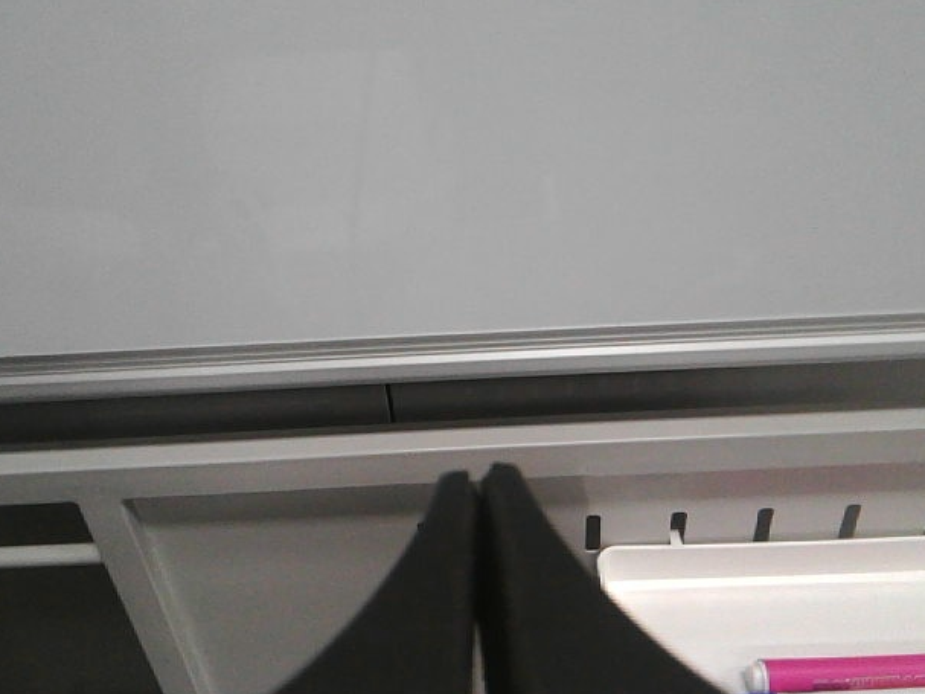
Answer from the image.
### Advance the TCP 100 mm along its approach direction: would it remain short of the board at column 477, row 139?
yes

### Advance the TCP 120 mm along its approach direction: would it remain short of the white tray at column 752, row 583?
yes

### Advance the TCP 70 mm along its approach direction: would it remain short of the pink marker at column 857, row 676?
yes

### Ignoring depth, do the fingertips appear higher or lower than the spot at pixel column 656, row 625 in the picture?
In the picture, the fingertips appear higher than the spot at pixel column 656, row 625.

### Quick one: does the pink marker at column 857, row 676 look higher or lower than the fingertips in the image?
The pink marker at column 857, row 676 is lower in the image.

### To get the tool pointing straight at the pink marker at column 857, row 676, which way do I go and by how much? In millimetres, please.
The offset is 164 mm right and 188 mm down.

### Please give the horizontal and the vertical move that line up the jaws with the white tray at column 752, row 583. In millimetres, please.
Roughly 135 mm right and 180 mm down.

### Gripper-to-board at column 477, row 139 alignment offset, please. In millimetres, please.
0 mm left and 39 mm up.

